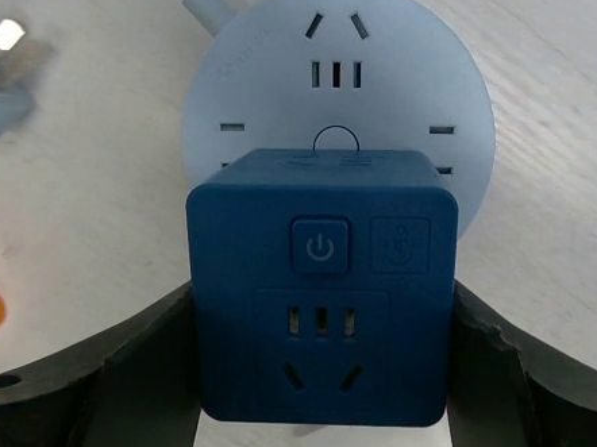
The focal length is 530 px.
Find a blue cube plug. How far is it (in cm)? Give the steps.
Pixel: (324, 249)
Endpoints: (192, 286), (453, 289)
Size in pixels = sqrt((453 - 192)^2 + (289 - 286)^2) = 261 px
Real size: about 5.7 cm
Depth = focal length * real size / size in pixels = 530 * 5.7 / 261 = 11.6 cm
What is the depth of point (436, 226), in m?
0.112
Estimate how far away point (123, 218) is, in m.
0.203
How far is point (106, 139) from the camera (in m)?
0.195
